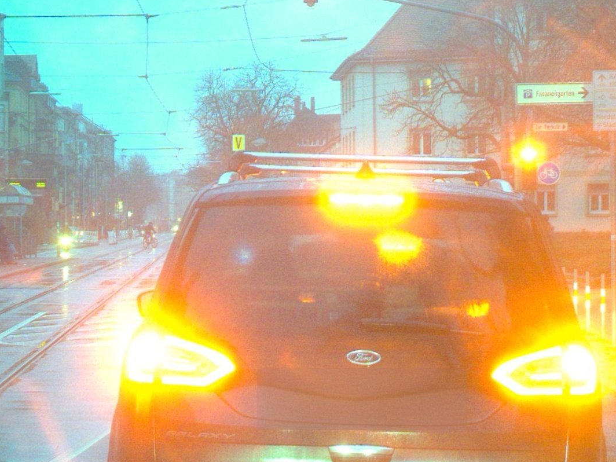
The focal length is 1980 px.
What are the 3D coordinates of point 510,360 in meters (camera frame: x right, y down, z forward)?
(0.69, 0.44, 6.76)

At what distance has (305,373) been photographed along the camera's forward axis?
672cm

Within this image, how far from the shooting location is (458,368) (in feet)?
21.8

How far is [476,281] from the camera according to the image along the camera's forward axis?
6.66 m

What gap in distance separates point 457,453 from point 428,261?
65cm

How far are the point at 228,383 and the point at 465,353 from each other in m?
0.81

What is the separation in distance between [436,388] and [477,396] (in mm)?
152

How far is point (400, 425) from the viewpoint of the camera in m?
6.66

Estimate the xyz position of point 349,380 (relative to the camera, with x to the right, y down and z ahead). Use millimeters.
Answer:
(140, 502, 6708)

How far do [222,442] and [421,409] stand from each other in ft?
2.23

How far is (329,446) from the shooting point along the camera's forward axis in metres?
6.69

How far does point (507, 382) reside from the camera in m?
6.69

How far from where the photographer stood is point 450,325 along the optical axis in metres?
6.73

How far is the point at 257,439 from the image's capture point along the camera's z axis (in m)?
6.66

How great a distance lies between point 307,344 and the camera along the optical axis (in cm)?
674

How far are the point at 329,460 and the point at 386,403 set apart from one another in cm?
27

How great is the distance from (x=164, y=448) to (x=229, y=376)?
0.33m

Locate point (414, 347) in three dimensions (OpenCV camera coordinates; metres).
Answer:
(0.36, 0.39, 6.69)
